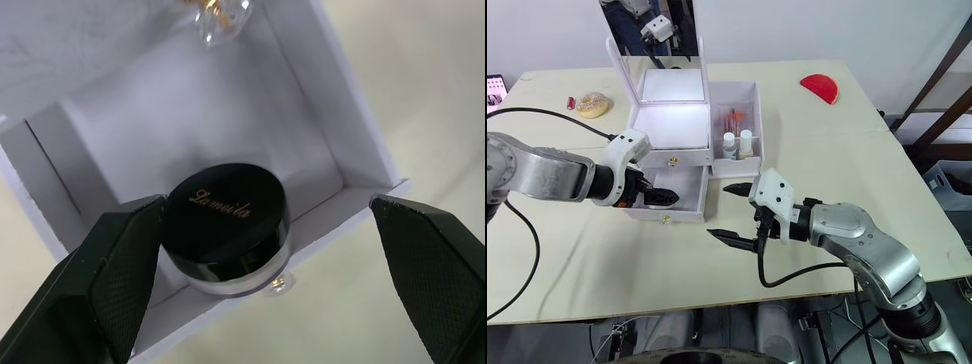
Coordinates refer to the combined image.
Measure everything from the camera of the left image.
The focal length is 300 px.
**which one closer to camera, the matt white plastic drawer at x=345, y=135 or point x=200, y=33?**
Point x=200, y=33 is nearer.

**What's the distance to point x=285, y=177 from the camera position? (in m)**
0.171 m, roughly.

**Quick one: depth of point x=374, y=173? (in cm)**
Looks like 14.7 cm.

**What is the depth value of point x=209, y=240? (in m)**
Approximately 0.102 m.

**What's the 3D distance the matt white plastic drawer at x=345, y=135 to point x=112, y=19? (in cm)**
Approximately 11.7 cm.

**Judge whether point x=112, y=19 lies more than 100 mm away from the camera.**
No.

